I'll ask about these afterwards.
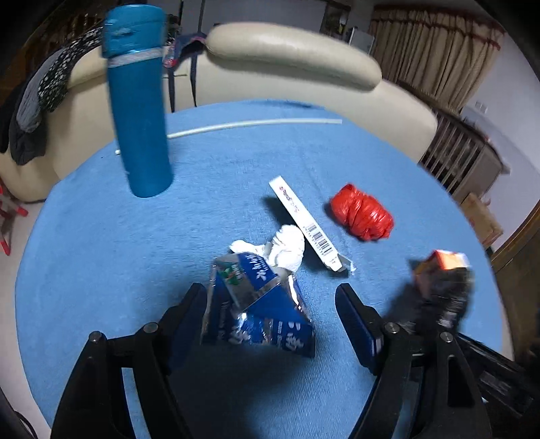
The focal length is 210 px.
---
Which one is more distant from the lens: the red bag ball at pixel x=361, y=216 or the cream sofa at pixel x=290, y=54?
the cream sofa
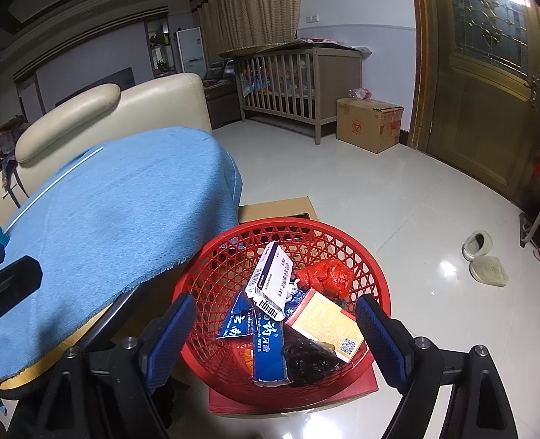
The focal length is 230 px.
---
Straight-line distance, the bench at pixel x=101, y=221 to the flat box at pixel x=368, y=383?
approx. 467 mm
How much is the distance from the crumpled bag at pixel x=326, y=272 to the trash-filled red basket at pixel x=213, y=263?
approx. 153 mm
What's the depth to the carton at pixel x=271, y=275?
approx. 277 mm
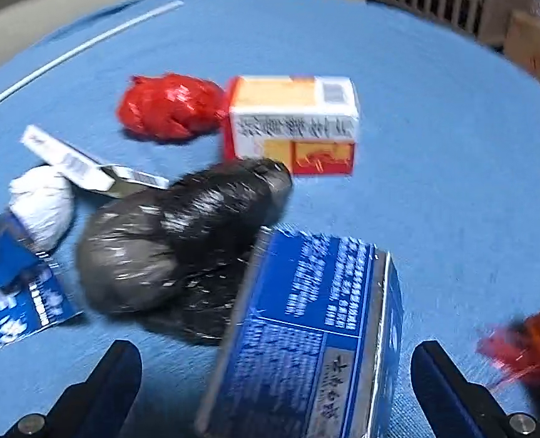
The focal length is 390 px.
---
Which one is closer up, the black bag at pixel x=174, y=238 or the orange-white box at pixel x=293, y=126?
the black bag
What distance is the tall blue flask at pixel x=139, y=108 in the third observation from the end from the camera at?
approx. 152 mm
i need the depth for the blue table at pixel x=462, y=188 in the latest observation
approx. 248 mm
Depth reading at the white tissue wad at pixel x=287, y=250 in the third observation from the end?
approx. 179 mm
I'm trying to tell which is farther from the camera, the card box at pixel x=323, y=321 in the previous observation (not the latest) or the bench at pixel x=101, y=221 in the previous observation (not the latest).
the bench
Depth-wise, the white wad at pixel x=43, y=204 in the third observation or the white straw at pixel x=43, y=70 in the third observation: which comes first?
the white wad
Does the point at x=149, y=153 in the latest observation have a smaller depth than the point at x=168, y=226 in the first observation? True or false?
false
